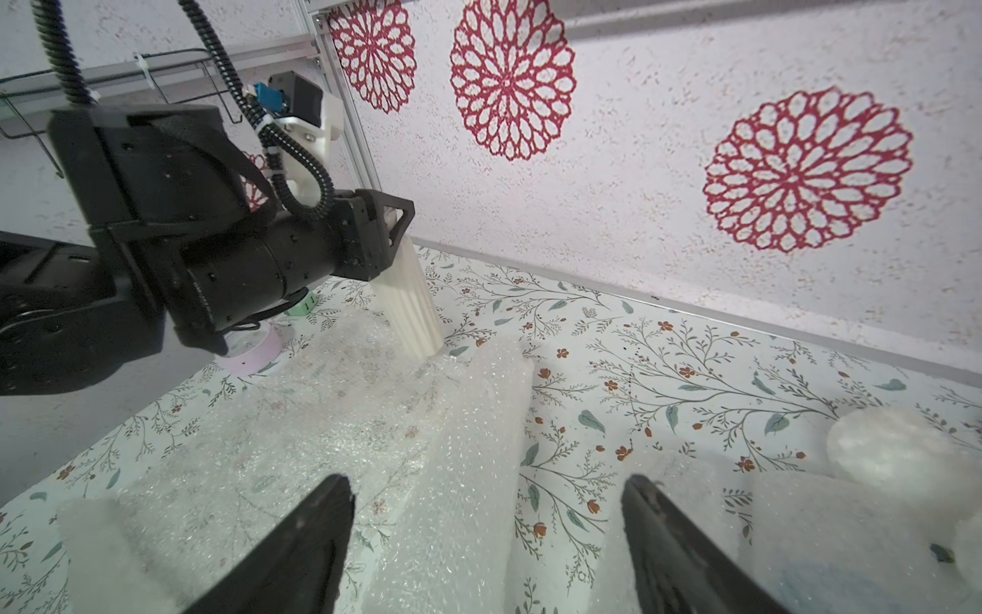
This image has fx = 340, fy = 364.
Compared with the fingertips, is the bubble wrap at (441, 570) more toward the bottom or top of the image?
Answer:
Bottom
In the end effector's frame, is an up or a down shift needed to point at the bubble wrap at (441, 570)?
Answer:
Down
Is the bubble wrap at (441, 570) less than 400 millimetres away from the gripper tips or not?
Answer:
Yes
